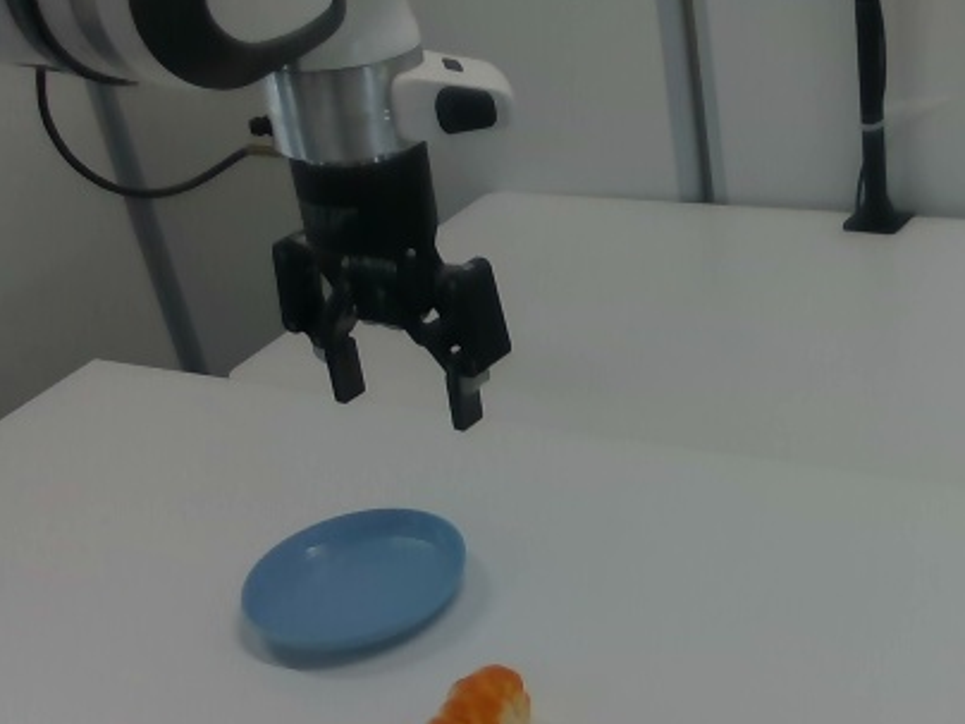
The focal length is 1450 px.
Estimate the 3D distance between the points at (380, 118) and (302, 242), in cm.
13.3
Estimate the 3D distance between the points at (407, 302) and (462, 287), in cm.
4.4
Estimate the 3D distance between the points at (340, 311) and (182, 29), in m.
0.225
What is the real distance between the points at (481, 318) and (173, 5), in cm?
23.6
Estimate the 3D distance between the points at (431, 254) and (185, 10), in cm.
20.6
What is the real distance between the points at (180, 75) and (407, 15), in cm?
14.2
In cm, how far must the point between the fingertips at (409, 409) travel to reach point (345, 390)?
4.5
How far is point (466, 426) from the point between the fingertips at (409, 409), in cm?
5.0
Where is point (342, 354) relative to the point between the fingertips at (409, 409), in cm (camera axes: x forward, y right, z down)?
0.2, -4.1, -3.4
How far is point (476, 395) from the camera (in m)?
0.848
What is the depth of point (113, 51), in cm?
66.6
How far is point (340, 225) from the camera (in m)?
0.785
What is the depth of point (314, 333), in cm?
87.7
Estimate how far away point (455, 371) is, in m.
0.831
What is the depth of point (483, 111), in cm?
77.5
